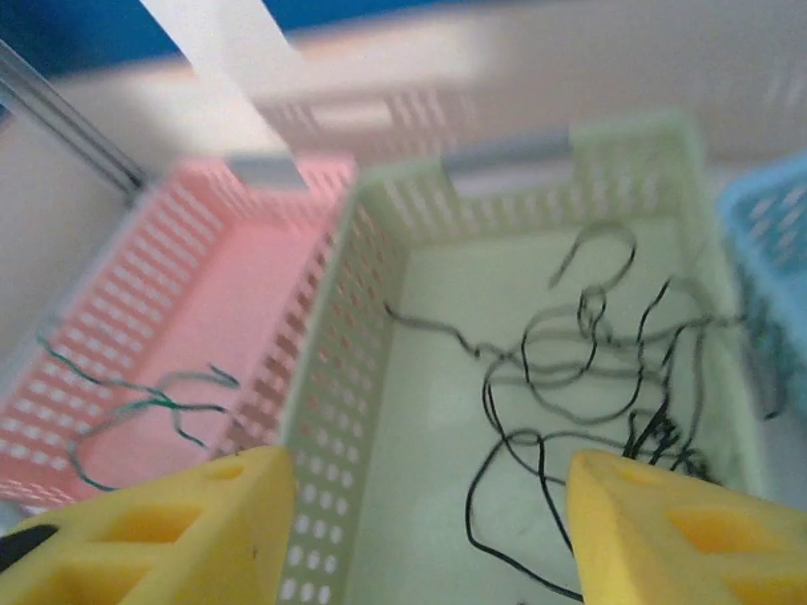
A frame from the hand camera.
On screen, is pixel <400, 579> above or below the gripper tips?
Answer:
below
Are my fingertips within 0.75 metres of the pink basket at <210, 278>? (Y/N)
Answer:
Y
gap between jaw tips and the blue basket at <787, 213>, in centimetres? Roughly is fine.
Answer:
24 centimetres
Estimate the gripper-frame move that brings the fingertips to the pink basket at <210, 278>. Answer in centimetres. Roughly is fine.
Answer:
left by 20 centimetres; down by 14 centimetres; forward by 37 centimetres
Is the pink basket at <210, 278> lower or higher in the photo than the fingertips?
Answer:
higher
